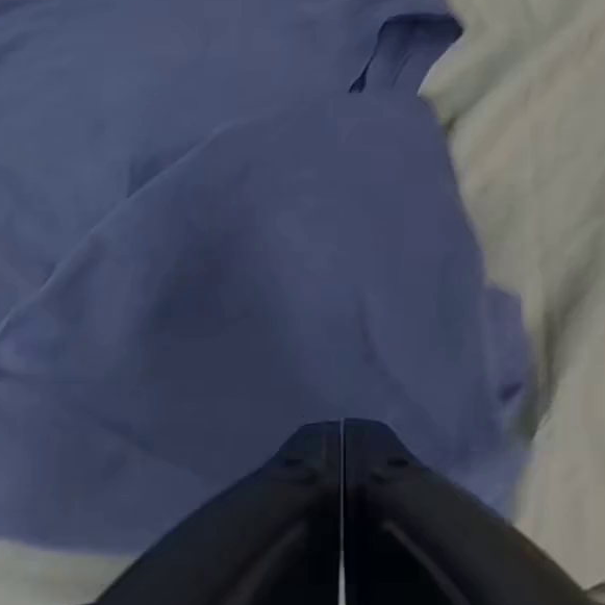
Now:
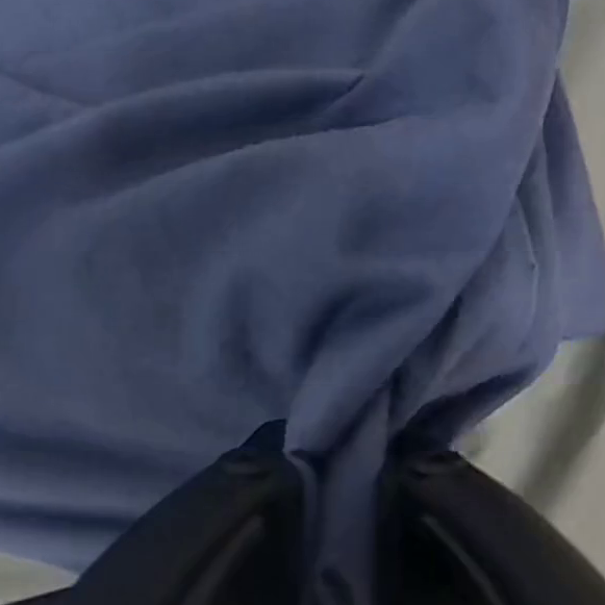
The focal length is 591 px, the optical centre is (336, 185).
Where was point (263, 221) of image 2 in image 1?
[315, 333]
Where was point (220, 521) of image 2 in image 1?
on the gripper
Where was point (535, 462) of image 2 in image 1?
[497, 467]
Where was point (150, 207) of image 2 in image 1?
[238, 330]
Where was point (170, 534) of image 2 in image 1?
on the gripper
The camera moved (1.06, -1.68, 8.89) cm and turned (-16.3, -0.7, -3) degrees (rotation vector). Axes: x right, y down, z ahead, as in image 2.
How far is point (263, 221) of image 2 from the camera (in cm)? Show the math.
Match in image 1: (315, 333)
Lens distortion: small
Without the rotation = (315, 333) rotated by (16.3, 0.7, 3) degrees = (320, 161)
Parallax in y = 161 - 221 = -60 px
Pixels from centre = 161 - 185 = -24 px
Depth = (focal length × move down - pixels from centre × move ahead) / parallax = (591 × (-1.68) - (-24) × 8.89) / (-60) = (-992.88 - (-213.36)) / (-60) = -779.52 / (-60) = 13.0 cm
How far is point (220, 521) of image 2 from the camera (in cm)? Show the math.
Match in image 1: it moves with the camera, so can't triangulate
Depth by eye ≈ 7.0 cm
